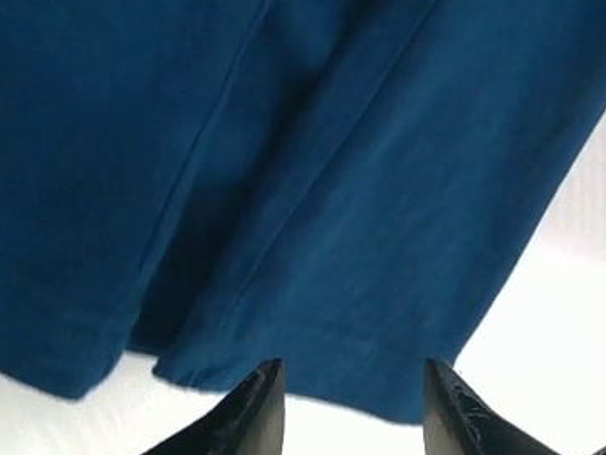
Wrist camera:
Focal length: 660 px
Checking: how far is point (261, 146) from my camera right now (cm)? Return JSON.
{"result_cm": 17.4}
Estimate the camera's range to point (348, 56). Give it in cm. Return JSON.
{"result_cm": 17.1}
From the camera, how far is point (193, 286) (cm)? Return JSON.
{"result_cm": 18.1}
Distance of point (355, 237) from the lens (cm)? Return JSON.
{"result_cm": 19.3}
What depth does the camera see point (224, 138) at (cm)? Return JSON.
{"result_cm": 16.8}
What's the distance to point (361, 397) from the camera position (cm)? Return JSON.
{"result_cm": 21.9}
